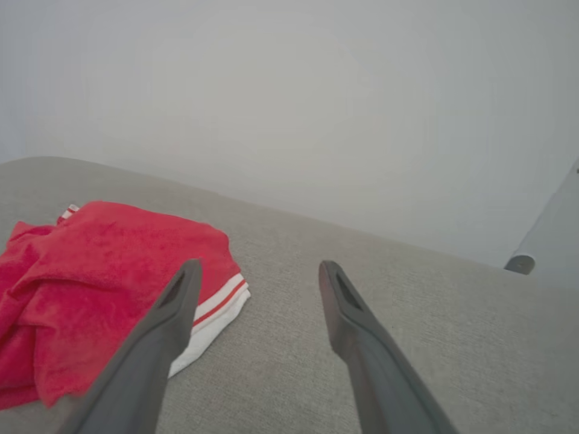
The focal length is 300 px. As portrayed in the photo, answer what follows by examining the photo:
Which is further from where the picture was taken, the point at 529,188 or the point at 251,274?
the point at 529,188

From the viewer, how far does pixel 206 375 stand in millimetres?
216

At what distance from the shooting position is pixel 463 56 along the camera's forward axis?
1.446 feet

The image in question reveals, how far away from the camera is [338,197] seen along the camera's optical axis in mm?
603

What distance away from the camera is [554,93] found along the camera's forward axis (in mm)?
436

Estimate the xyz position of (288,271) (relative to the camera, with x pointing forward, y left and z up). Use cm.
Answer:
(31.7, 0.1, -5.8)

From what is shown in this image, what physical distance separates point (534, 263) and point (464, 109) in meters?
0.350

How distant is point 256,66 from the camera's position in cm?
52.1

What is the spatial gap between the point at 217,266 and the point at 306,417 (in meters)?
0.126

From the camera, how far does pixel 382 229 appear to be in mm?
608

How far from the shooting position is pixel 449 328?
0.942 feet

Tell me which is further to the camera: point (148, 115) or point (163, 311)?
point (148, 115)

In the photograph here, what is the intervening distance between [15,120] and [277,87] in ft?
2.796

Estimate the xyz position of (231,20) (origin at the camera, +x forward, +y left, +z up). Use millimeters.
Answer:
(493, 97, 330)

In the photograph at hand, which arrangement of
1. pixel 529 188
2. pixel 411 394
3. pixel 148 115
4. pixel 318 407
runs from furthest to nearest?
1. pixel 148 115
2. pixel 529 188
3. pixel 318 407
4. pixel 411 394

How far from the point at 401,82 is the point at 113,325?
1.624 feet

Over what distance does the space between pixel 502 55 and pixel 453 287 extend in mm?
327

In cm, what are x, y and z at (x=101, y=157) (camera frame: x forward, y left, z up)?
(75.3, 50.4, 15.9)

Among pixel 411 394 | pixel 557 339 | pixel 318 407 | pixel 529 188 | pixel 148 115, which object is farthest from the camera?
pixel 148 115

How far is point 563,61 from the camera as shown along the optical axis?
16.32 inches

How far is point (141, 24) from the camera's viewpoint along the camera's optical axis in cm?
53.9

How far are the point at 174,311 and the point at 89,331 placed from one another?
0.138 meters

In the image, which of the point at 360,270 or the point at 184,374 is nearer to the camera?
the point at 184,374
